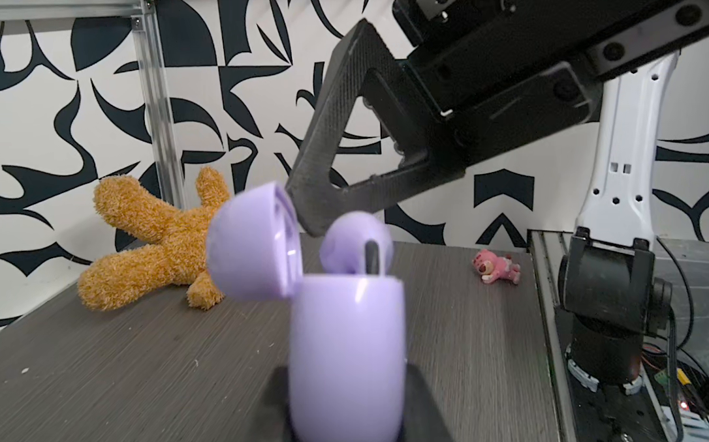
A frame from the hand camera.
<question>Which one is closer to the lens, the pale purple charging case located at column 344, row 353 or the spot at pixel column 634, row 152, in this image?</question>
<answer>the pale purple charging case located at column 344, row 353</answer>
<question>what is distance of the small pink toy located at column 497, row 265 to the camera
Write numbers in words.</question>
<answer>six hundred sixty-one millimetres</answer>
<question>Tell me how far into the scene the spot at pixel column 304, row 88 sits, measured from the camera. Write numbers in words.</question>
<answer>seven hundred ninety-four millimetres</answer>
